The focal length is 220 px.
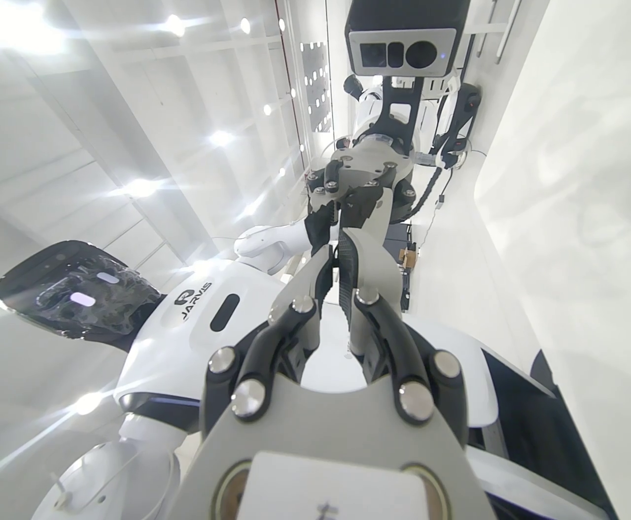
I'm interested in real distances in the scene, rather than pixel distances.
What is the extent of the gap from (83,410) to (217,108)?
5.604 meters

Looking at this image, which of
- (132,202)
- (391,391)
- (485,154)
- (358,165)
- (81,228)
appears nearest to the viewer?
(391,391)

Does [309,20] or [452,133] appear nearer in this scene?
[452,133]

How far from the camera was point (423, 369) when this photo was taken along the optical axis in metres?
0.064

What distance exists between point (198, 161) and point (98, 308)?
5.048 m

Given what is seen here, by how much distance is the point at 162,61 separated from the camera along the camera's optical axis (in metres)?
3.780

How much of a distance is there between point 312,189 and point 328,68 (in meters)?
7.790

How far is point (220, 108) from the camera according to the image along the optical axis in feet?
15.526

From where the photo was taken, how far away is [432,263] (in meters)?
3.669

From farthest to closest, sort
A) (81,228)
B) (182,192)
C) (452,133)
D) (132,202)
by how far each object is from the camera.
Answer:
(182,192), (132,202), (81,228), (452,133)

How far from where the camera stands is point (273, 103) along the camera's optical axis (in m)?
5.985

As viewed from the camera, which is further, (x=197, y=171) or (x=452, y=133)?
(x=197, y=171)

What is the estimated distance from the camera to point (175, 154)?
163.07 inches

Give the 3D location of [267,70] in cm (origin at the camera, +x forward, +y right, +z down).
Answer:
(571.3, -174.4, -449.7)

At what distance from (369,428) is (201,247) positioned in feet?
18.579

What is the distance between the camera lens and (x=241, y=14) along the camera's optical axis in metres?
4.903

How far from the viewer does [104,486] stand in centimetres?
26.8

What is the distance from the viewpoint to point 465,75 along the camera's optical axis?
2.865 m

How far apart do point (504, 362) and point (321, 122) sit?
25.486 ft

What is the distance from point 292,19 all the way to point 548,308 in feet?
27.025

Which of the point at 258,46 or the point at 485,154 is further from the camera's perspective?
the point at 258,46

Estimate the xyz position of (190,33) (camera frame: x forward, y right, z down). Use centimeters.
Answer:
(407.4, -266.9, -389.0)

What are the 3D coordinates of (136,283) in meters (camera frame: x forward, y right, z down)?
(0.478, -0.431, 0.087)
